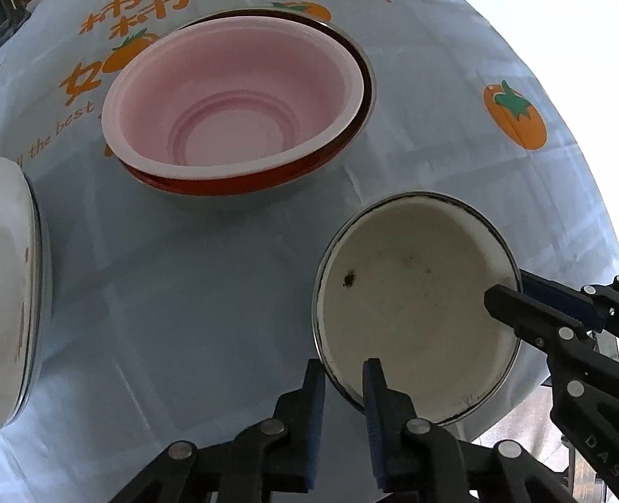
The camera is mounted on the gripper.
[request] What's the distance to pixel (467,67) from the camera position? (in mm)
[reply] 226 millimetres
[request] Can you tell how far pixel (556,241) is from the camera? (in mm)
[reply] 196 millimetres
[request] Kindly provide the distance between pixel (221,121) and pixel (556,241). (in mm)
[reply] 272 millimetres
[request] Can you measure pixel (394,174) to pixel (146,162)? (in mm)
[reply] 145 millimetres
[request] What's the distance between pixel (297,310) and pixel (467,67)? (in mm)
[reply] 273 millimetres
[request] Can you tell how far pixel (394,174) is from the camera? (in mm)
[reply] 184 millimetres
